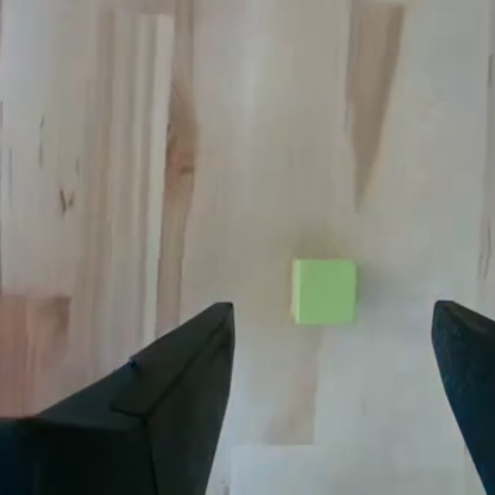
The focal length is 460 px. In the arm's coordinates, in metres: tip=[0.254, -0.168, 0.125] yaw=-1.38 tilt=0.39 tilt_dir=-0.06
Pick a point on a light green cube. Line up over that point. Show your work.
Light green cube: at (325, 277)
Where the gripper would land: (292, 289)
Error right in the picture ~ 0.019 m
Error up in the picture ~ 0.007 m
Picture right, in the arm's axes = (cos(yaw), sin(yaw)) = (cos(-1.38), sin(-1.38)) = (0.190, -0.982)
Picture up, in the arm's axes = (-sin(yaw), cos(yaw)) = (0.982, 0.190)
Move = error right * picture right + error up * picture up = 0.019 * (0.190, -0.982) + 0.007 * (0.982, 0.190) = (0.010, -0.017) m
Goal = tip + move = (0.254, -0.168) + (0.010, -0.017) = (0.264, -0.185) m
Distance to move = sqrt(0.010**2 + (-0.017)**2) = 0.01972 m
Already lined up (within 0.02 m)? 0.01972 < 0.02, so yes
